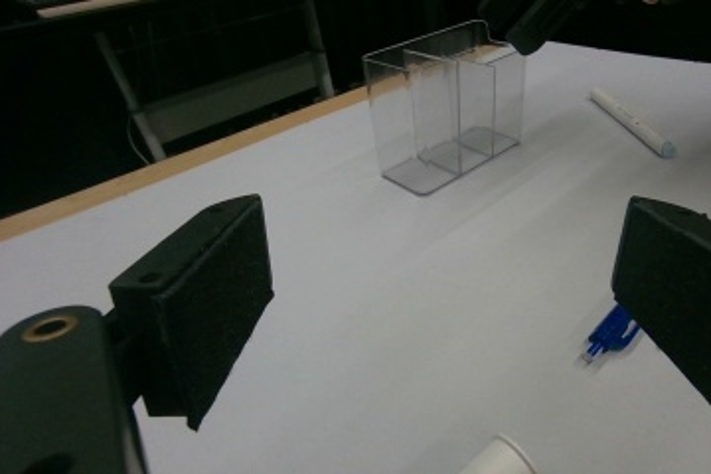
Question: Compared to 190 mm, is the organizer near (x=447, y=105) wider? (yes/no)
Answer: no

Question: In this picture, how far from the camera is the organizer near (x=447, y=105)?
Answer: The organizer near (x=447, y=105) sits 317 mm from the camera.

Question: The blue pen near (x=611, y=330) and the white marker near (x=632, y=123): which of them is farther from the lens?
Answer: Between the blue pen near (x=611, y=330) and the white marker near (x=632, y=123), the one lying at greater depth is the white marker.

